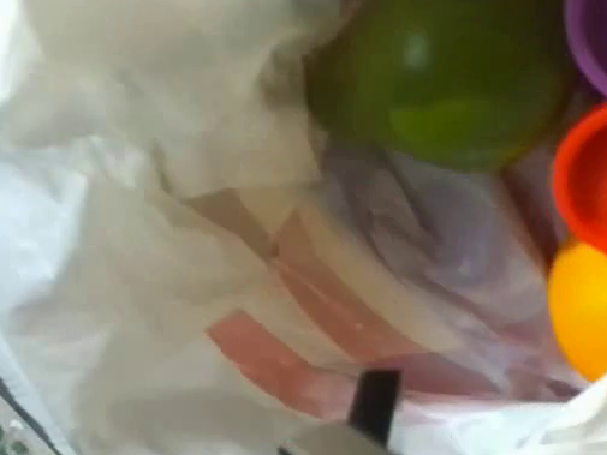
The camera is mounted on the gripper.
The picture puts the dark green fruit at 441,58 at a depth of 22.6 centimeters.
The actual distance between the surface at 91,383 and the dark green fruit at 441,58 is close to 16.2 centimeters.
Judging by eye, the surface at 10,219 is 28.1 centimeters from the camera.
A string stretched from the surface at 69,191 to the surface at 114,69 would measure 5.7 centimeters.
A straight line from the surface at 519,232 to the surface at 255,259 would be 9.4 centimeters long.
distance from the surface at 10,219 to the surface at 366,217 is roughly 11.3 centimeters
